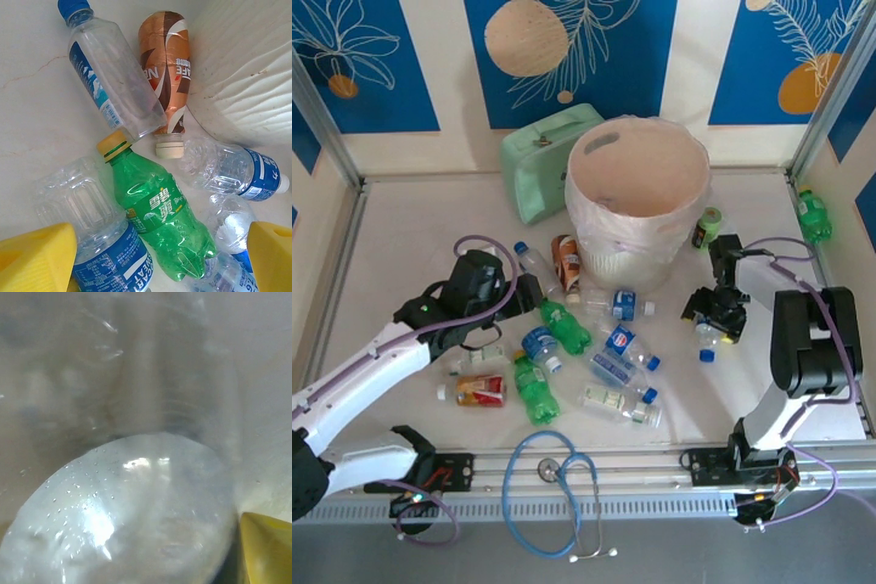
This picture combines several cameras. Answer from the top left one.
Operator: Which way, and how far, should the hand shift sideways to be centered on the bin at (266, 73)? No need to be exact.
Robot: It comes to 10cm to the right.
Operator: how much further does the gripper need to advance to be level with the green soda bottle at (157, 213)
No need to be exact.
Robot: Estimated 10cm.
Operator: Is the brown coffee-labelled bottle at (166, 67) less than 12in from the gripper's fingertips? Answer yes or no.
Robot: Yes.
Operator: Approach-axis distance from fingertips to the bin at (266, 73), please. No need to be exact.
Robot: About 15cm.
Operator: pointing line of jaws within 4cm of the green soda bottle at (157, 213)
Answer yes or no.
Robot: No.
